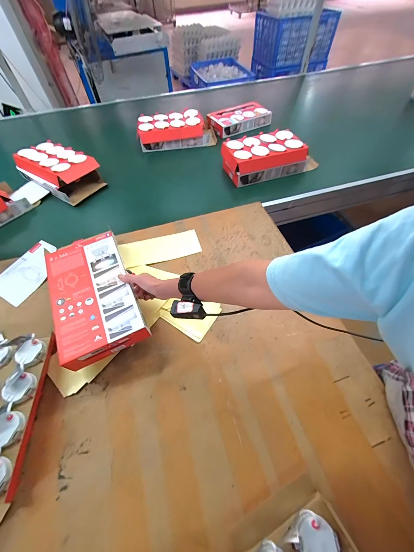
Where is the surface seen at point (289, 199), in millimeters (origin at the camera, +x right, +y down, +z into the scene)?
(325, -300, 914)

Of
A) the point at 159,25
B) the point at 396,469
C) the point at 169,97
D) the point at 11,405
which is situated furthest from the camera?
the point at 159,25

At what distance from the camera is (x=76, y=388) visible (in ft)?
1.72

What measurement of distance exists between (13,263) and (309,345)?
2.922 ft

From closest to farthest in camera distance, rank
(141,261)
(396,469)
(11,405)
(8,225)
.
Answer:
(396,469), (11,405), (141,261), (8,225)

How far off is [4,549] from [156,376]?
0.34m

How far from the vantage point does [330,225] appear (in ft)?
5.17

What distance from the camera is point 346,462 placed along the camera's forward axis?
43.9 cm

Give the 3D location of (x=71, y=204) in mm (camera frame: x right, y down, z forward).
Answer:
(-545, -288, 931)

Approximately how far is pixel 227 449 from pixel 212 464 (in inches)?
1.50

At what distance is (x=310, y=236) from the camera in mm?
1630

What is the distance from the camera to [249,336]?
584 millimetres

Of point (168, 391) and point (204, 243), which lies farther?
point (204, 243)

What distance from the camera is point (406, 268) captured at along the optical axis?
17.3cm

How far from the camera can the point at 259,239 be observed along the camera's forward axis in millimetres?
764

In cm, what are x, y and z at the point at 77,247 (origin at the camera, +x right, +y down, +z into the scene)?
(-34.9, -7.6, 62.3)

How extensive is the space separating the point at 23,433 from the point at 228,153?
1.06 m

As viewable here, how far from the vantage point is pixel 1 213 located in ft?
2.76

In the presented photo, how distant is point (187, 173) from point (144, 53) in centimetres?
151.2

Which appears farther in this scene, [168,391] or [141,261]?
[141,261]

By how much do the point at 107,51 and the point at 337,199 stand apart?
2164 millimetres

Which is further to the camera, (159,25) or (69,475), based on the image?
(159,25)

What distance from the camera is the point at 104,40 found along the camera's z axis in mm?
1757
